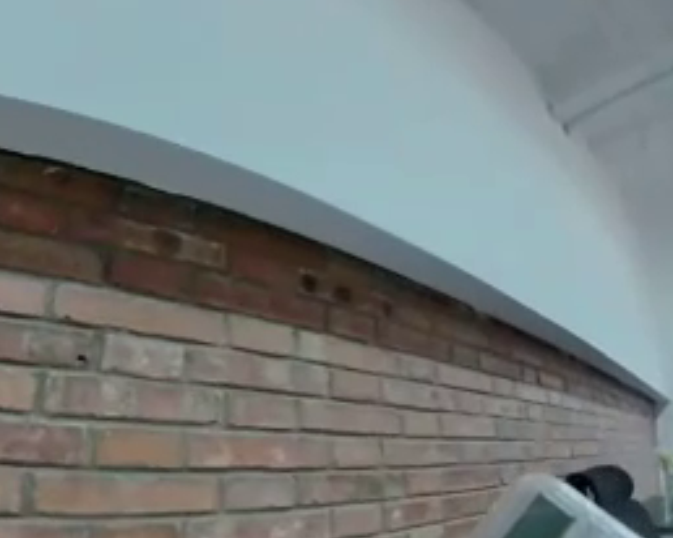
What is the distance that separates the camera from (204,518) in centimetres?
41.0

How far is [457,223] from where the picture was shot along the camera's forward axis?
2.667ft

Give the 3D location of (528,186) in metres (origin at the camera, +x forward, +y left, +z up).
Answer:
(1.233, -0.595, 0.279)

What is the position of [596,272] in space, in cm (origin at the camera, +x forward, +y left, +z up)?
(153.3, -107.2, 3.7)

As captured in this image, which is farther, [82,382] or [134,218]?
[134,218]

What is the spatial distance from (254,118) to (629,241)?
300.8 cm

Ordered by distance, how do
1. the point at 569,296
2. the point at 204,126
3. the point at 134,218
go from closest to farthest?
the point at 204,126, the point at 134,218, the point at 569,296

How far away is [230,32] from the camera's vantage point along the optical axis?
60.4cm

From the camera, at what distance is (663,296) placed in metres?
2.716

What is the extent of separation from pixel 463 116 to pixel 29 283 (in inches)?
41.38

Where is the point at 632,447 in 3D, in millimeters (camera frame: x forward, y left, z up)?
(1756, -1670, -863)

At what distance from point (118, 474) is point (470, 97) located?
4.189ft

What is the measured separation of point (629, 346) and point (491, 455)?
1.329 meters

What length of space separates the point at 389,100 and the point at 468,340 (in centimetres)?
56.2

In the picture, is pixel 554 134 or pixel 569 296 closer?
pixel 569 296

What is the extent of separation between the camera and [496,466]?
2.753 ft

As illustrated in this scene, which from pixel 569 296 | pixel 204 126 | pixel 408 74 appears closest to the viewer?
pixel 204 126

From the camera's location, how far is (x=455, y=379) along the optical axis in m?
0.845

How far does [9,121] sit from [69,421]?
353 mm

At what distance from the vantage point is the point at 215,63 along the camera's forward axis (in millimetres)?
552

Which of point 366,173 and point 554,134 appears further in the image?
point 554,134

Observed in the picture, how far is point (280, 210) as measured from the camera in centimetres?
59.1

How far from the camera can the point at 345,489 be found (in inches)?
21.84
